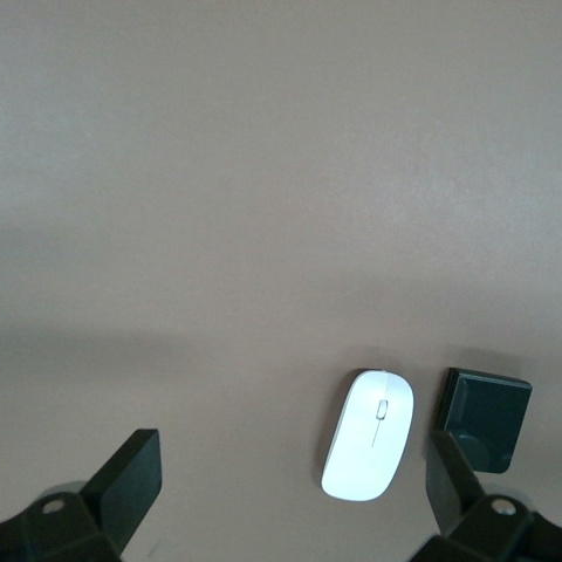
(1) What does the white mouse at column 371, row 432 measure lengthwise, in centimeters? Use a full sentence.
Solution: The longest visible dimension of the white mouse at column 371, row 432 is 10.8 centimetres.
